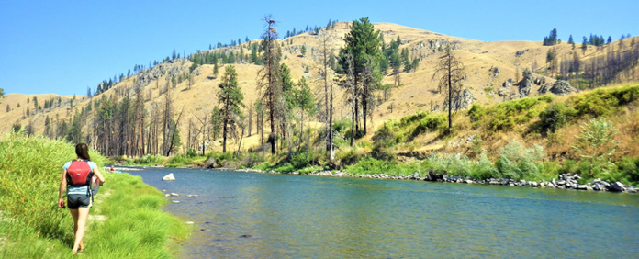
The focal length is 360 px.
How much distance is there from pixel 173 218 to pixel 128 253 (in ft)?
17.8

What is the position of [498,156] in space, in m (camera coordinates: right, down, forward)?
(15.47, 2.35, 31.58)

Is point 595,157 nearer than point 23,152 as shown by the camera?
No

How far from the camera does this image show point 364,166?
38.7 m

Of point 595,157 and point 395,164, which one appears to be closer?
point 595,157

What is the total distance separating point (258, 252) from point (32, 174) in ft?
19.7

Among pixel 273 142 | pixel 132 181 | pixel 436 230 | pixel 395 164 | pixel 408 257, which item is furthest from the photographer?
pixel 273 142

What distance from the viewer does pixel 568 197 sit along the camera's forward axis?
19344mm

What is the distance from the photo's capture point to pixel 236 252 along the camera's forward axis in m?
9.03

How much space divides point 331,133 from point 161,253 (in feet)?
110

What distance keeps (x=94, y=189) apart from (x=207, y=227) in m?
5.28

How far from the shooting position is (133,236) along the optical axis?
7645 millimetres

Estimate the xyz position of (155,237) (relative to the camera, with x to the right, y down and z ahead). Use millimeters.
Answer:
(-3840, 2528, 8539)

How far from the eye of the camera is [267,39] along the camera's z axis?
4731 centimetres

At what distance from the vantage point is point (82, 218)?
6.57 m

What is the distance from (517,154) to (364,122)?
20101 millimetres

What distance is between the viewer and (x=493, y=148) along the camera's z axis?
108 ft

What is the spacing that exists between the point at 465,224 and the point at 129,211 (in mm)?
10973

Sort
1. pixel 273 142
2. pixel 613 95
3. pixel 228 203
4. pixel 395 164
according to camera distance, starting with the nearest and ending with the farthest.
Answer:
pixel 228 203 < pixel 613 95 < pixel 395 164 < pixel 273 142

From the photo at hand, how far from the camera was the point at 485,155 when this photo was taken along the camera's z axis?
30.2 m

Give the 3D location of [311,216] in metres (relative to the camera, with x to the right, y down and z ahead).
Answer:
(-0.30, 3.32, 13.94)

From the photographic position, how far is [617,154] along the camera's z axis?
23797 millimetres

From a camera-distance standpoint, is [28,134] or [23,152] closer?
[23,152]
